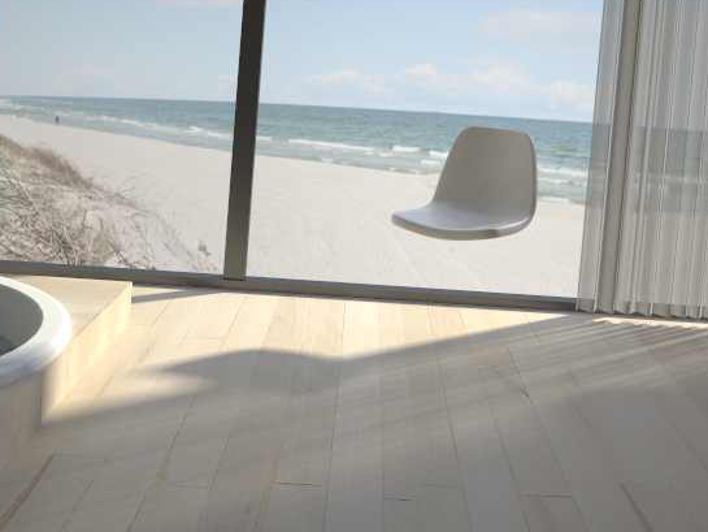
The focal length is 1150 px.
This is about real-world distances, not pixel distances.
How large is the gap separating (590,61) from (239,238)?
10.5m

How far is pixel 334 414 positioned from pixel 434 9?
11.7 m

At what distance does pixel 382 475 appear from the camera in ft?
8.44

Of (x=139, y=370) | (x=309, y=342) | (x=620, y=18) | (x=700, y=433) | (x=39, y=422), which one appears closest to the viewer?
(x=39, y=422)

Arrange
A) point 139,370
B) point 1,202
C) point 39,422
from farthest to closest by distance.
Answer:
point 1,202 > point 139,370 > point 39,422

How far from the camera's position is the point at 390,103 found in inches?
563

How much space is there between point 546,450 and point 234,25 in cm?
1190

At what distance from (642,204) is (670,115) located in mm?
340

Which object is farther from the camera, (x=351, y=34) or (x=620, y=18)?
(x=351, y=34)

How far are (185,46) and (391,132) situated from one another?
8.96ft

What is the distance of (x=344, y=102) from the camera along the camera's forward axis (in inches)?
563

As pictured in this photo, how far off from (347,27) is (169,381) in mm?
11460

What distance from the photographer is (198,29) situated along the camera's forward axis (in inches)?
550

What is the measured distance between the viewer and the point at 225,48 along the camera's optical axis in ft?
46.1

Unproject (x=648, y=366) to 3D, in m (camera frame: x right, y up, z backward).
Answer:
(0.91, -0.31, -3.57)

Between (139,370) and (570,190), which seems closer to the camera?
(139,370)

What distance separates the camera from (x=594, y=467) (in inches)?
106

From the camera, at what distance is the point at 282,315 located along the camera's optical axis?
3.92 m

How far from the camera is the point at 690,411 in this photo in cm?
314

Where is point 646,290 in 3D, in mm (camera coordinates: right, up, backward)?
(1051, -93, -4113)

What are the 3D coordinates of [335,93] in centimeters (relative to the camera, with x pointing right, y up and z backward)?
(-23, 215, -1428)

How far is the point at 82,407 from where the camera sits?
9.51 ft

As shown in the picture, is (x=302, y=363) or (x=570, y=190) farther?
(x=570, y=190)
